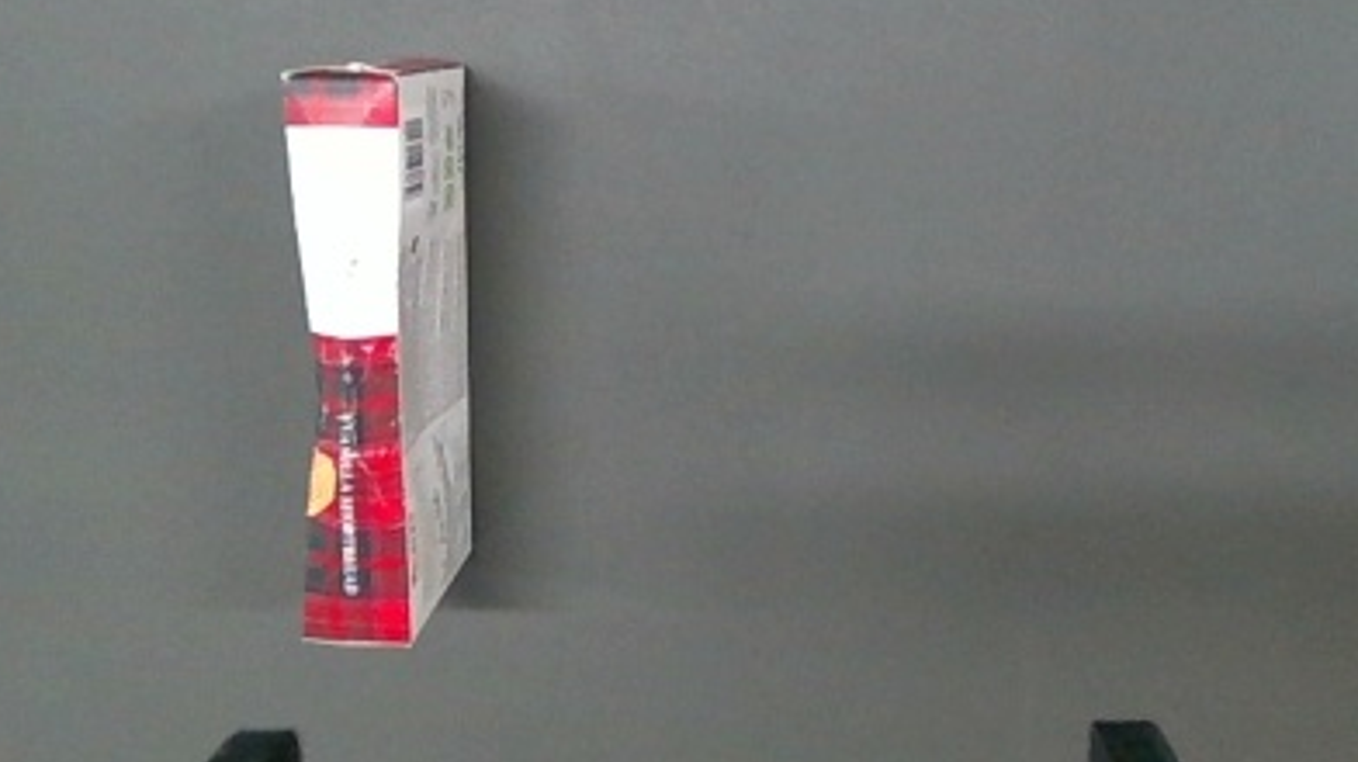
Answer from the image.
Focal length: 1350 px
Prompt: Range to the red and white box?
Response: It's roughly 43.6 centimetres from the lens.

